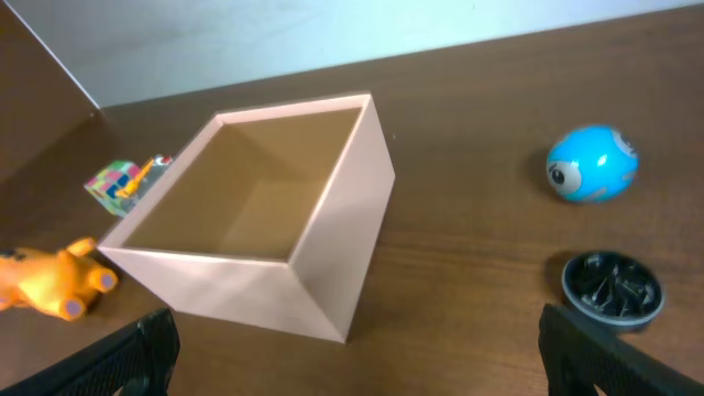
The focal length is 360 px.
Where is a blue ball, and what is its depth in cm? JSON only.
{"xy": [592, 158], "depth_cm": 26.1}
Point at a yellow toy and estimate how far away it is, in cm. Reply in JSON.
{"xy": [55, 282], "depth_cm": 35.6}
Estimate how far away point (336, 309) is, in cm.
25.8
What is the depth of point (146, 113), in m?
0.814
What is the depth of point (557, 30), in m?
0.509
